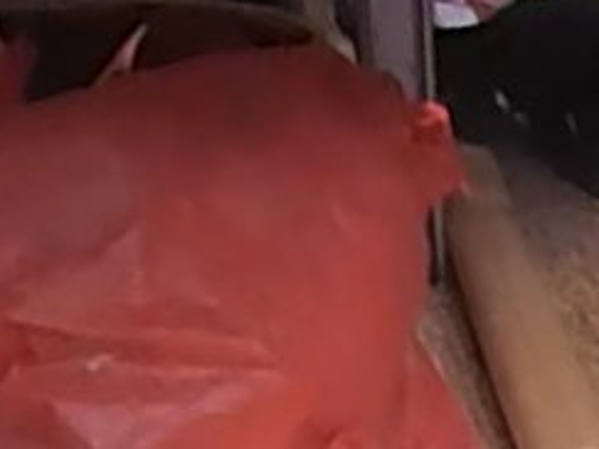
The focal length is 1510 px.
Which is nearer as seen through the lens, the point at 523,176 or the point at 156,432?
the point at 156,432

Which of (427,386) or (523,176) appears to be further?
(523,176)

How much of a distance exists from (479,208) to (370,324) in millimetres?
358

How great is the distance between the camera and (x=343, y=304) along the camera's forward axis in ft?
3.57

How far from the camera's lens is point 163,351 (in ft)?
3.31

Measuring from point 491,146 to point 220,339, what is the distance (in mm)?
734

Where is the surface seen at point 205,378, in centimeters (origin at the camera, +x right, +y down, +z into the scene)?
(-6.3, 10.4, 101.9)

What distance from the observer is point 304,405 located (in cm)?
106.4

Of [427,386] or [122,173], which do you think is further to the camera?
[427,386]

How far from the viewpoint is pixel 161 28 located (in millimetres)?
1140

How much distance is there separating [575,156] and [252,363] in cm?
69.9

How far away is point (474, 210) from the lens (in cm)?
142.3

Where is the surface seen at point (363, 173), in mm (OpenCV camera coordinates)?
(48, -37, 1126)

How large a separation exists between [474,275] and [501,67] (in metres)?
0.39

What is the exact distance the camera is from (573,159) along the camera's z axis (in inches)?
64.22

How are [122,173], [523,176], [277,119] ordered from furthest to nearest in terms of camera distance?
[523,176]
[277,119]
[122,173]

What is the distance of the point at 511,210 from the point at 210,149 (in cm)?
59.6

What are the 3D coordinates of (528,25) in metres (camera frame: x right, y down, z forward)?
(0.245, -0.212, 1.617)

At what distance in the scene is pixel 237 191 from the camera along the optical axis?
104.7 cm

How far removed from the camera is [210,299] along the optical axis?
1.02 meters

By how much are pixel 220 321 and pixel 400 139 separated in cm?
23.6

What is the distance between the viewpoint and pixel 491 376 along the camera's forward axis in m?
1.35

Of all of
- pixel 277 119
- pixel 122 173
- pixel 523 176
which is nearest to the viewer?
pixel 122 173
